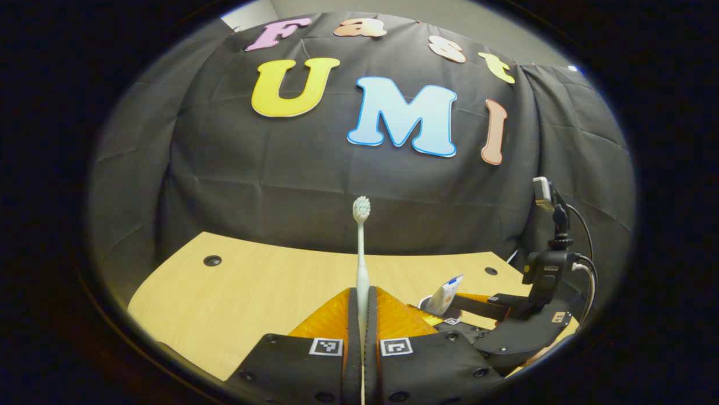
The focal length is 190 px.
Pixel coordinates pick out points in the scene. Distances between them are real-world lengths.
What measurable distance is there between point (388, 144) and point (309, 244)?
508mm

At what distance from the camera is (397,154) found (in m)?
0.62

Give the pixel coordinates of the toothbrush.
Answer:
(362,246)

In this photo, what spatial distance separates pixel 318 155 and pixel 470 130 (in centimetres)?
59.6

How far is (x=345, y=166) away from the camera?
0.62m

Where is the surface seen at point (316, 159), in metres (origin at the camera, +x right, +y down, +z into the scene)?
(-0.149, -0.169, 0.608)

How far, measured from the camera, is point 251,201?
1.981 feet

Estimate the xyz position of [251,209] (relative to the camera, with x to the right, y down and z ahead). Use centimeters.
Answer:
(-40.6, 3.1, 61.0)

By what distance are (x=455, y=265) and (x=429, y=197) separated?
304 millimetres

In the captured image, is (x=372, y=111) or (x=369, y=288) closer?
(x=369, y=288)

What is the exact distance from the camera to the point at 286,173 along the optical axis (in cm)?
60.4

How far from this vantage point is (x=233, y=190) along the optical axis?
0.58 meters

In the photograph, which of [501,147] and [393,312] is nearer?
[393,312]

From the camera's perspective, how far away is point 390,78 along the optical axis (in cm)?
54.7

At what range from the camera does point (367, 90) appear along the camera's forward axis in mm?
563

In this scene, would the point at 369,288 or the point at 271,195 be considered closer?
the point at 369,288

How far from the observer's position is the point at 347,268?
0.51 metres

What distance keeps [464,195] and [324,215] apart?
21.65 inches
